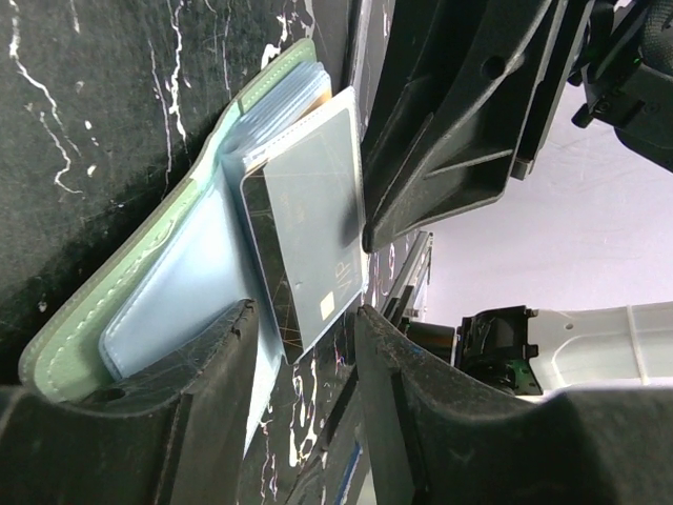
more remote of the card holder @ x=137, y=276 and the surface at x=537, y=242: surface at x=537, y=242
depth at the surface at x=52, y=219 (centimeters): 8.5
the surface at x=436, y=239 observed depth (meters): 0.764
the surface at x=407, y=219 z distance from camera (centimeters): 19.6
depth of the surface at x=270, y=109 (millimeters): 146
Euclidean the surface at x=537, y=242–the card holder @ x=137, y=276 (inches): 27.9
